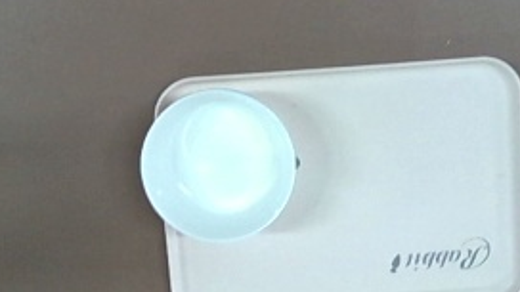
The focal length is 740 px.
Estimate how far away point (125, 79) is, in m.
0.619
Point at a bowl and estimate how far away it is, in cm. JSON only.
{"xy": [218, 159], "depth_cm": 61.0}
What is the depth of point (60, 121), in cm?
62.3
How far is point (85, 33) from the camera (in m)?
0.613
